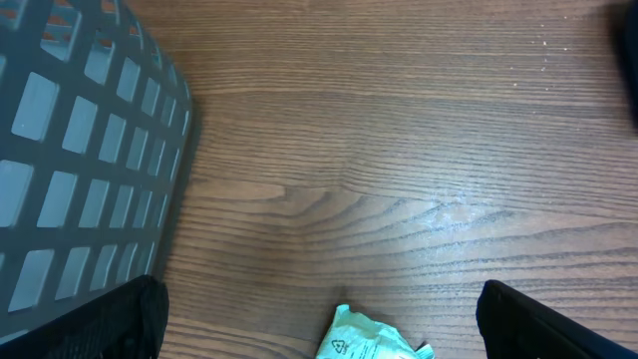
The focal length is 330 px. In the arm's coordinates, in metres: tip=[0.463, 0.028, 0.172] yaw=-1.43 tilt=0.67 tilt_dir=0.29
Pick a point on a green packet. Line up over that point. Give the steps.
Green packet: at (360, 338)
Where the gripper would land: (343, 263)
Error right in the image ≈ 0.013 m
Error up in the image ≈ -0.051 m
Image right, in the arm's axes = (cos(yaw), sin(yaw)) = (cos(-1.43), sin(-1.43)) = (0.140, -0.990)
Image up, in the arm's axes = (-sin(yaw), cos(yaw)) = (0.990, 0.140)
Move = error right × image right + error up × image up = 0.013 × (0.140, -0.990) + (-0.051) × (0.990, 0.140) = (-0.049, -0.020) m
Target = tip + move = (0.463, 0.028) + (-0.049, -0.020) = (0.414, 0.008) m
Length of the move = √((-0.049)² + (-0.020)²) = 0.053 m
Lined up before moving (within 0.02 m)? 0.053 ≥ 0.02, so no
